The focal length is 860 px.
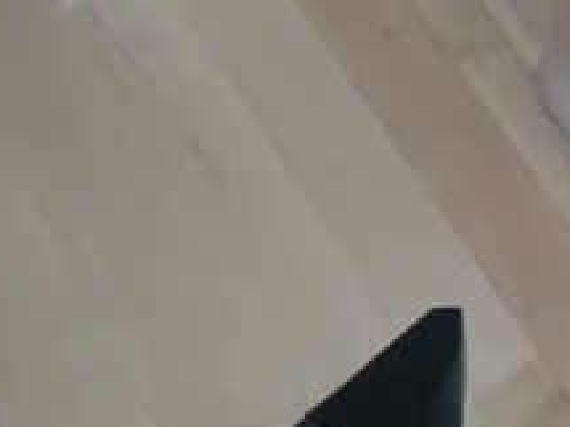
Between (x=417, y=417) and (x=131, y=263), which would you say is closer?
(x=417, y=417)

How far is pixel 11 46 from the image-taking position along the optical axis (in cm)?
39.9

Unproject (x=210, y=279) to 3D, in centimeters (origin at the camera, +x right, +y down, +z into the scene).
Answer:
(-2.7, 2.6, 35.6)

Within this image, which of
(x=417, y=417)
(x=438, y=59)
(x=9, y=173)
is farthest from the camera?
(x=438, y=59)

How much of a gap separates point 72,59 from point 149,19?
0.038m

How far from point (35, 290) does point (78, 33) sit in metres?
0.119

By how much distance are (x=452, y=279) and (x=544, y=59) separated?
0.127 m

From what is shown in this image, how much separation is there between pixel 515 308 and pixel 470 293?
0.020m

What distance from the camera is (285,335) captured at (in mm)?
346

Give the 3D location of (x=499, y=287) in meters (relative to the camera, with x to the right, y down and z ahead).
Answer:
(0.090, 0.031, 0.355)

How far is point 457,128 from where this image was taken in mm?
388

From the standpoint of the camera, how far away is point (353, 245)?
1.191ft

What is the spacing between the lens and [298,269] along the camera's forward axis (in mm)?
358

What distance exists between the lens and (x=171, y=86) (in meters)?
0.393

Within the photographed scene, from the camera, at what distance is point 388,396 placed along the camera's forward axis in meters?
0.083

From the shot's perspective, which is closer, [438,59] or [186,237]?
[186,237]

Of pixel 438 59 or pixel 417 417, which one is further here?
pixel 438 59

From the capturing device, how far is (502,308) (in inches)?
13.83

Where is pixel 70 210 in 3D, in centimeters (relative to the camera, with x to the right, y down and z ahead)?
(-8.1, -0.1, 36.7)

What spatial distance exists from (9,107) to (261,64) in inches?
4.07

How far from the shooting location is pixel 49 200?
0.369 meters

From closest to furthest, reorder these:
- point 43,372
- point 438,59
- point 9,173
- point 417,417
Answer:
point 417,417 → point 43,372 → point 9,173 → point 438,59

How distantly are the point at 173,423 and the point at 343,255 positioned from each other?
3.59 inches
